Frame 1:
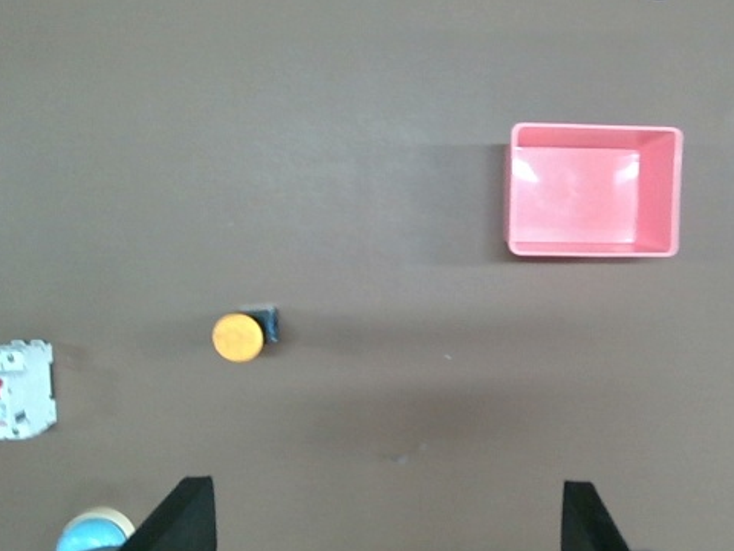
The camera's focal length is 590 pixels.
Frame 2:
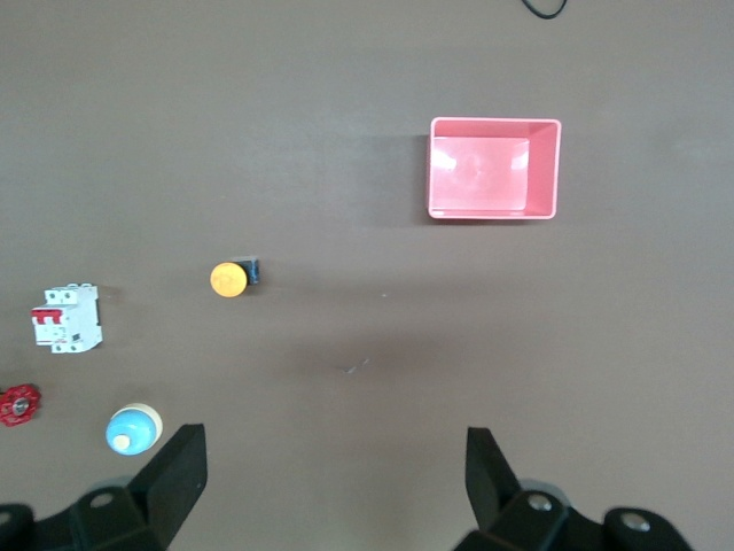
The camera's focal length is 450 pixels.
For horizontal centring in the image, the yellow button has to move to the right.
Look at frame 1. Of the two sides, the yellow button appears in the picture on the left.
